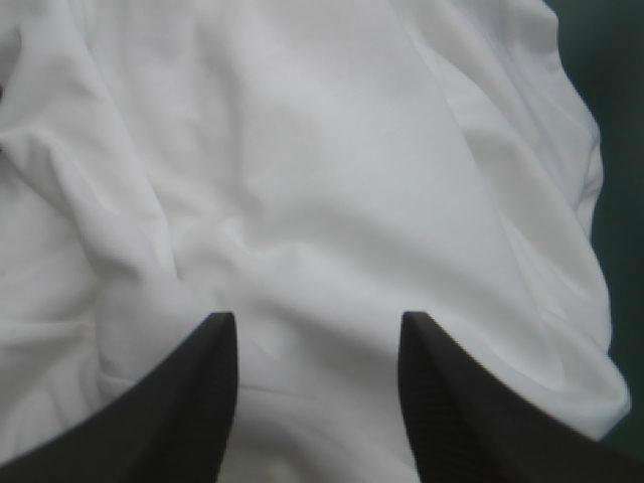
- What's the depth of the spot at column 413, row 192 in this frame?
- 19.9 centimeters.
- Depth-wise, the spot at column 85, row 449 or the spot at column 463, row 127: which comes first?
- The spot at column 85, row 449.
- Where along the depth axis is the spot at column 177, row 383, counting from the camera?
- 8.4 centimeters.
- Distance, the spot at column 463, row 127 to the spot at column 342, row 396?
- 12.0 centimeters.
- Compare the depth of the spot at column 220, row 314 and the spot at column 45, row 46. Which is farther?
- The spot at column 45, row 46.
- Kindly provide the distance between the spot at column 85, row 449 and the spot at column 413, row 192.
- 15.5 centimeters.
- Compute the norm of the vector from the spot at column 177, row 383 to the spot at column 45, row 46.
- 15.2 centimeters.
